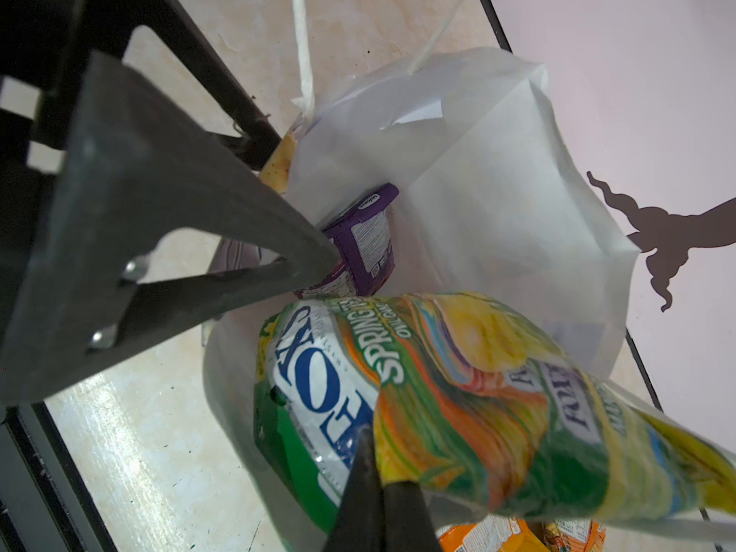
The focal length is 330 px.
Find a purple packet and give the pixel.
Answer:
(367, 237)

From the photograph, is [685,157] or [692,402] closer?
[685,157]

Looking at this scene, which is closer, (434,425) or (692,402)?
(434,425)

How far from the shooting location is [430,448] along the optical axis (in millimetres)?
81

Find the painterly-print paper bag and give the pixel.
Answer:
[483,182]

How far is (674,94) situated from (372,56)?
0.41 m

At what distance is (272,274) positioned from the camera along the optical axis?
4.07 inches

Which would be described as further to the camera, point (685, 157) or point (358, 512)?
point (685, 157)

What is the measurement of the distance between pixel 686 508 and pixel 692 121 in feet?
1.70

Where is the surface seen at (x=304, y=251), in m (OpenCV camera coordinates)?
(-0.019, -0.007, 0.101)

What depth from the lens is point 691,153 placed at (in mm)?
424

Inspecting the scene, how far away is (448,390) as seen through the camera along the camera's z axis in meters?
0.10

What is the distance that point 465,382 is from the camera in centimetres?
10.0

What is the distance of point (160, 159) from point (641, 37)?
0.61 meters

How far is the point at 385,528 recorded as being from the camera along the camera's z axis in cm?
6.7

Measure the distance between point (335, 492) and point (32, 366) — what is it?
70 mm

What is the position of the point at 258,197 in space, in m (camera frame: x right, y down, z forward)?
(-0.024, -0.017, 0.074)

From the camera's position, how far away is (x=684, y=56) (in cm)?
38.7

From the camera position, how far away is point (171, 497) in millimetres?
320
